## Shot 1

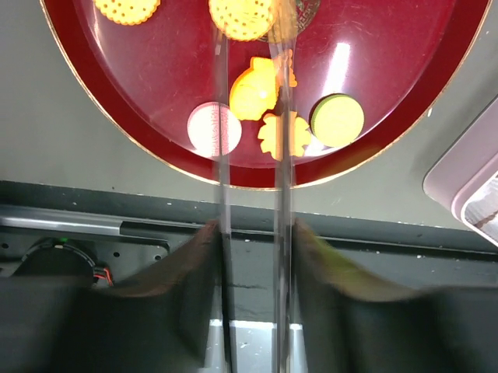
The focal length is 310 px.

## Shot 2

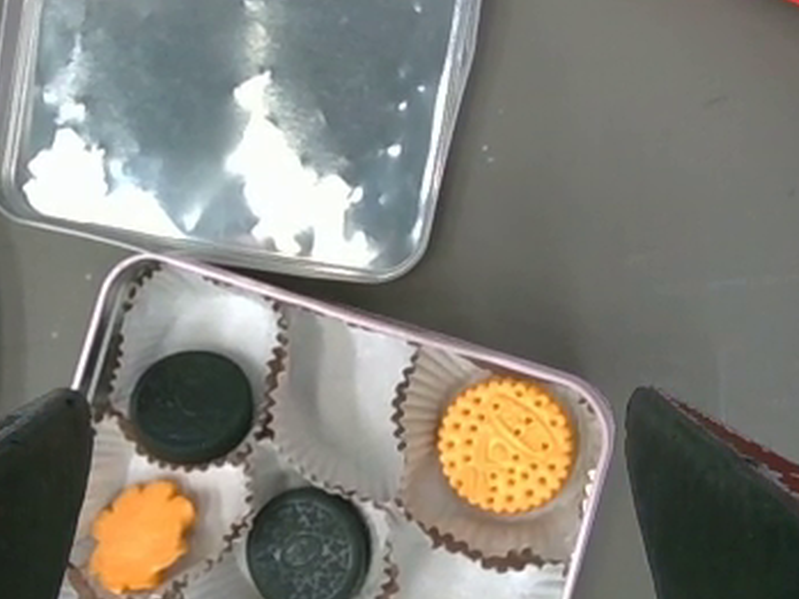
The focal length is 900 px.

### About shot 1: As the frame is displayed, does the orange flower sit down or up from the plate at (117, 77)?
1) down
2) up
1

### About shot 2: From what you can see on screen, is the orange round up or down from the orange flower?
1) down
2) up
2

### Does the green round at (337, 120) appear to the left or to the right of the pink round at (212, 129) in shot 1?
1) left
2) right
2

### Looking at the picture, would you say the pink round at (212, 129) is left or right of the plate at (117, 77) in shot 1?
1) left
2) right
2

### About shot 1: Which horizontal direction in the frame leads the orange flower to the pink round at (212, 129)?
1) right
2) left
2

